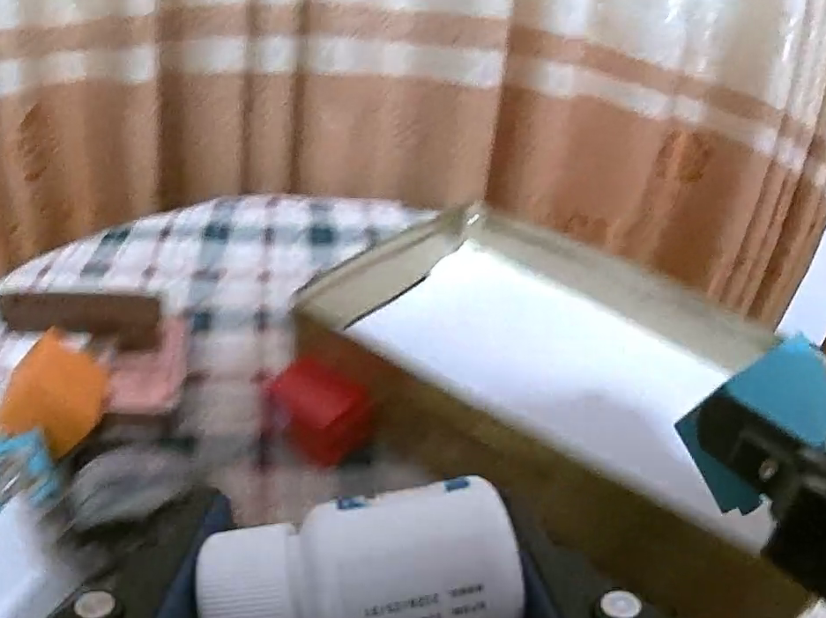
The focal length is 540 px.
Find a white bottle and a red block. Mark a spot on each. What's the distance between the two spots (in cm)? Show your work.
White bottle: pixel (394, 583), depth ≈ 8.1 cm
Red block: pixel (325, 408), depth ≈ 23.3 cm
Offset in the image plane ≈ 2.5 cm
Depth offset = 23.3 − 8.1 = 15.2 cm
Total distance = √(offset in the image plane² + depth offset²) = √(2.5² + 15.2²) = 15.4 cm
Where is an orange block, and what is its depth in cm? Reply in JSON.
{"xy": [55, 392], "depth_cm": 20.7}
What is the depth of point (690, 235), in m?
0.636
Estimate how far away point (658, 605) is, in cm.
18.6
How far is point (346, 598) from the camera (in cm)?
8.0
